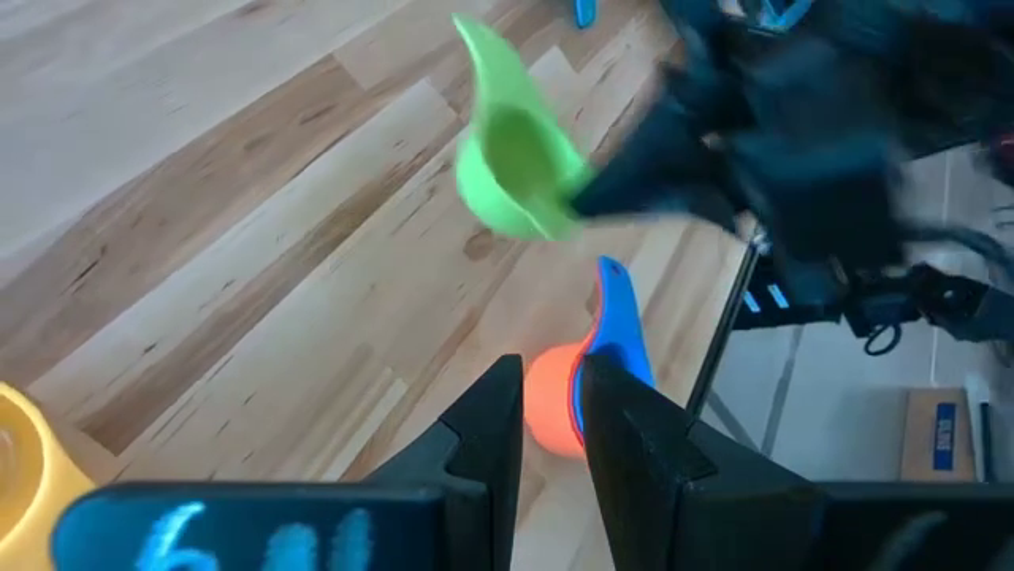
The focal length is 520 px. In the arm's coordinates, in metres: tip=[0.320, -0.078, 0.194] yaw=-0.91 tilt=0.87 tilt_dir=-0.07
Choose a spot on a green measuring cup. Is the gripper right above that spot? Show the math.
Green measuring cup: pixel (523, 172)
Where the gripper would land: (285, 406)
Offset right in the picture ≈ 0.072 m
Offset up in the picture ≈ 0.112 m
Picture right, in the arm's axes = (cos(yaw), sin(yaw)) = (cos(-0.91), sin(-0.91)) = (0.614, -0.790)
Picture up, in the arm's axes = (-sin(yaw), cos(yaw)) = (0.790, 0.614)
Move = offset right * picture right + offset up * picture up = 0.072 * (0.614, -0.790) + 0.112 * (0.790, 0.614) = (0.133, 0.012) m
Target = tip + move = (0.320, -0.078) + (0.133, 0.012) = (0.453, -0.066) m
Length of the move = sqrt(0.133^2 + 0.012^2) = 0.134 m
Lined up (within 0.02 m)? 0.134 >= 0.02, so no
